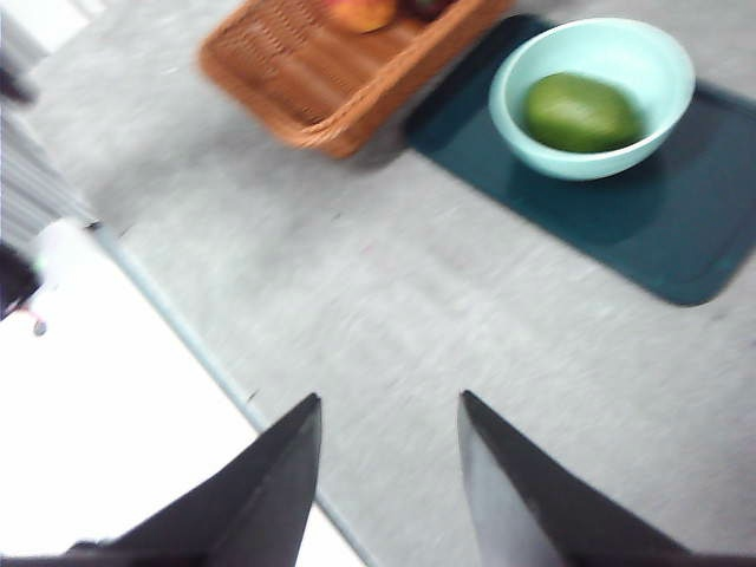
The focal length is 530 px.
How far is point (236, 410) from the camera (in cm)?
38.9
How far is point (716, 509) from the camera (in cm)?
28.5
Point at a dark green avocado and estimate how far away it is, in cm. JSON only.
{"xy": [579, 111], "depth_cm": 35.2}
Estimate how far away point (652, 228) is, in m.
0.358
